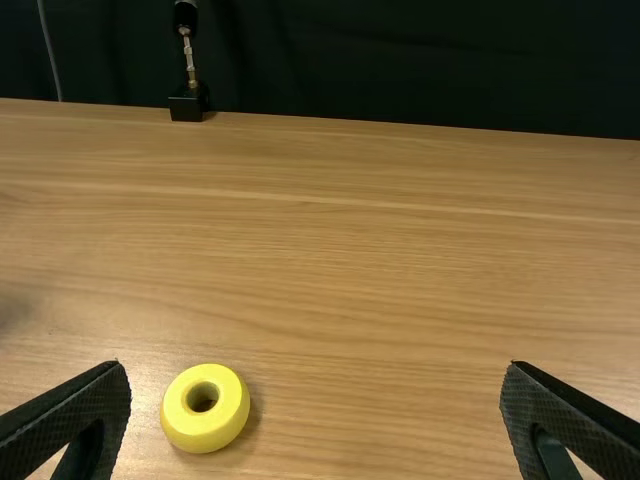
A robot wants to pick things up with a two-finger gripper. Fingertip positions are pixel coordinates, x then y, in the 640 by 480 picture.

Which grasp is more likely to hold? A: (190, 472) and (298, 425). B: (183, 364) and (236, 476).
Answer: B

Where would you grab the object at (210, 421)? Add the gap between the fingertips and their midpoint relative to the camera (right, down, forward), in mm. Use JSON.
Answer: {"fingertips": [[144, 440], [266, 392]], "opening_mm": 71, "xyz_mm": [-60, 100, 222]}

